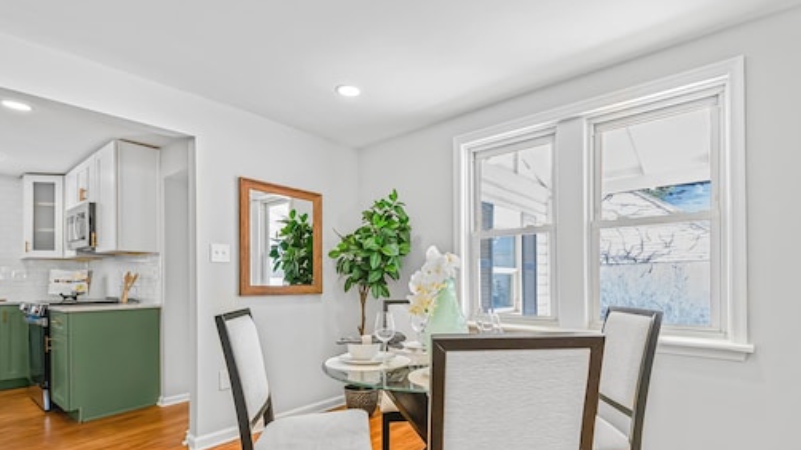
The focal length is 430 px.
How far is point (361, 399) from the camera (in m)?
3.665
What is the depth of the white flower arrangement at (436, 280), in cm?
181.6
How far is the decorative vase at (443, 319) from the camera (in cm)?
184.5
